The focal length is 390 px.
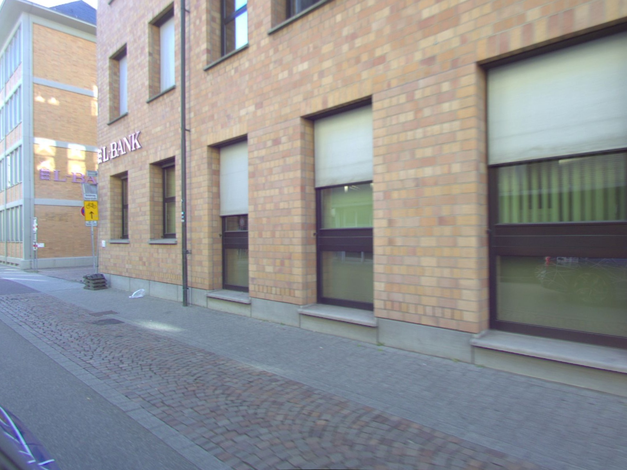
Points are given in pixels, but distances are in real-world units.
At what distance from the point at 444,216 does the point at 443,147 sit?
817 mm

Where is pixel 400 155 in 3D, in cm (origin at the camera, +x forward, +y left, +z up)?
(520, -117, 104)

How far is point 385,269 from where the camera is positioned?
17.8 feet

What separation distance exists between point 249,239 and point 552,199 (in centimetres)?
512

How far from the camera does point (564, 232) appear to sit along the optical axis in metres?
4.19

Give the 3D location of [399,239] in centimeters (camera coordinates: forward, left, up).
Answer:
(525, -117, -7)

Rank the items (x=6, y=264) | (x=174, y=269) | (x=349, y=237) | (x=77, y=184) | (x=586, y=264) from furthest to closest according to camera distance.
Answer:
1. (x=6, y=264)
2. (x=77, y=184)
3. (x=174, y=269)
4. (x=349, y=237)
5. (x=586, y=264)

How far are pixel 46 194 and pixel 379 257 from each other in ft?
74.4

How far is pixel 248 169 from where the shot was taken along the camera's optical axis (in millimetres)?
8094

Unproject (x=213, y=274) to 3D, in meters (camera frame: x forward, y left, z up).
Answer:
(8.77, 2.21, -0.86)

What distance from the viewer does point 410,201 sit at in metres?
5.14

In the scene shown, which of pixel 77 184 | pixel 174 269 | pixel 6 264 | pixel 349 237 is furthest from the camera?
pixel 6 264

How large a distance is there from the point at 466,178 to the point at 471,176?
0.06 metres

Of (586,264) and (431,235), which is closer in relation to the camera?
(586,264)

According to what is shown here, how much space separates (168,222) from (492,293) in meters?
8.99

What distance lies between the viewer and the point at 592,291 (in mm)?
4221

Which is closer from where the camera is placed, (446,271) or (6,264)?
(446,271)

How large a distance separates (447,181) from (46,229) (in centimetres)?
2384

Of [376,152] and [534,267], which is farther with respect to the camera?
[376,152]

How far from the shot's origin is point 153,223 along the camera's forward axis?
10875 millimetres

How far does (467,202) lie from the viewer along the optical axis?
15.2 feet

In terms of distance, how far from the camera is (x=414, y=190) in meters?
5.08

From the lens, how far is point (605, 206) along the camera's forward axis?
407cm
